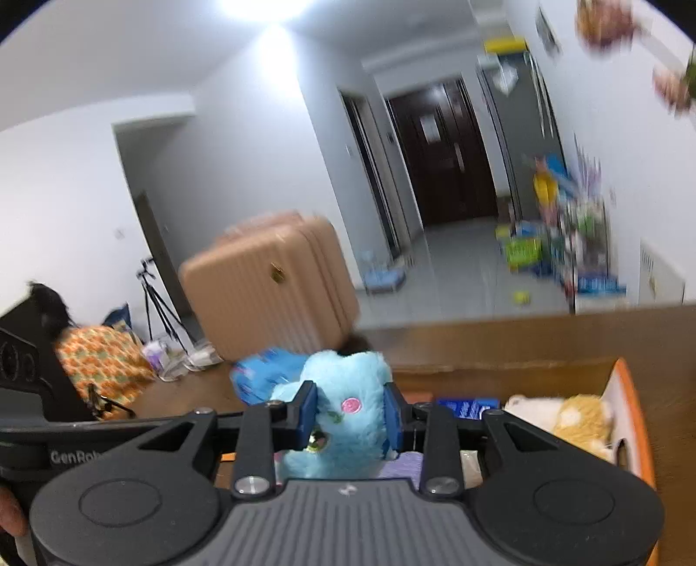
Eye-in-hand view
Compute the norm of the vector from the tan suitcase at (x=269, y=288) to point (x=455, y=556). No need to be exact.
about 19 inches
distance camera the toy at (x=348, y=391)
No need to be exact.
about 5 inches
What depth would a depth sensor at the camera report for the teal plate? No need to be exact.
not in the image
Find the yellow-and-white plush. Give the pixel, then the depth in inches.
(x=574, y=419), 8 inches
Let me know whether point (x=187, y=372) is farther from the camera than 70 inches. (Y/N)
N
Please report the distance between the lens and point (x=176, y=499). No need to be exact.
about 2 inches
